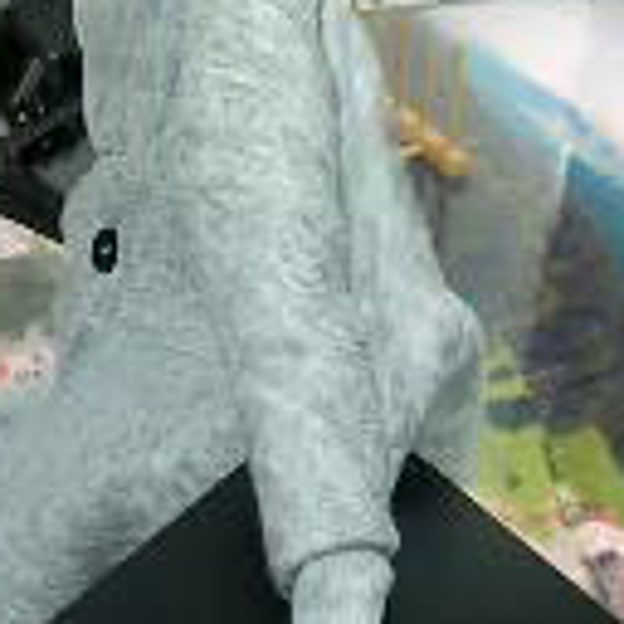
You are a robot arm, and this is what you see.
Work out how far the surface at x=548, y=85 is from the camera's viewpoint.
111.7 centimeters
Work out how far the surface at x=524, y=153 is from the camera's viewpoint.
98.7 centimeters
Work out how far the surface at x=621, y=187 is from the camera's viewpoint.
94.0 centimeters
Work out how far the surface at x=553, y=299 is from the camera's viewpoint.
79.3 centimeters
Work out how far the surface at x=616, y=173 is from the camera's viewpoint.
96.3 centimeters
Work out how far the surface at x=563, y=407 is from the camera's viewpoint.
69.3 centimeters
